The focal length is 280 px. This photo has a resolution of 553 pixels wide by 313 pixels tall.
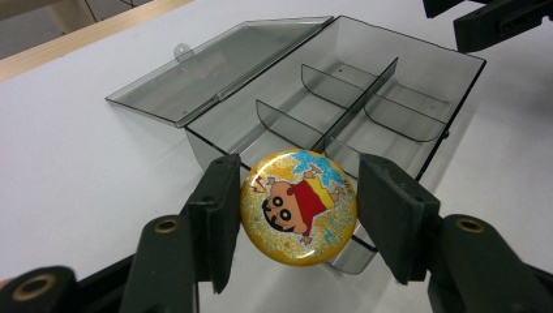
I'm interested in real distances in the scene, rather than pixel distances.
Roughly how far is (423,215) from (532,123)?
243mm

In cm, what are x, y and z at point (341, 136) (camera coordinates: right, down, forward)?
(4.9, -1.5, 21.3)

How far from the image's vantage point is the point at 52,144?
21.8 centimetres

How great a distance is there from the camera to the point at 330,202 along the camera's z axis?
8.9cm

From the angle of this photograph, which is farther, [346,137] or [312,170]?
[346,137]

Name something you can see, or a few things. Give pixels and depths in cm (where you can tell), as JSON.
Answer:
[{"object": "round yellow glitter badge", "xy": [299, 206], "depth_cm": 8.8}, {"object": "clear grey compartment box", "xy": [403, 84]}]

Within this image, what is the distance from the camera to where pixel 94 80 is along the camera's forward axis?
10.70 inches

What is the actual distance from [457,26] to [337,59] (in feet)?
0.400

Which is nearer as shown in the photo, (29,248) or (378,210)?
(378,210)

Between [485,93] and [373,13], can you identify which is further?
[373,13]

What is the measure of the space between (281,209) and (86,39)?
1.350ft

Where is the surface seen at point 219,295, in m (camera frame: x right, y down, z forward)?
(-0.030, 0.073, 0.148)

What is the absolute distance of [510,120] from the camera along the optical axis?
230 mm

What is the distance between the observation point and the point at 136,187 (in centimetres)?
19.2

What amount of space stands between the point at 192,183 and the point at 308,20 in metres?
0.257

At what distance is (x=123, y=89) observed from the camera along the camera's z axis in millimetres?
262

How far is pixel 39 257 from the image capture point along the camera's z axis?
16.2 centimetres

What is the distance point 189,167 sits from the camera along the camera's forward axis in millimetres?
203
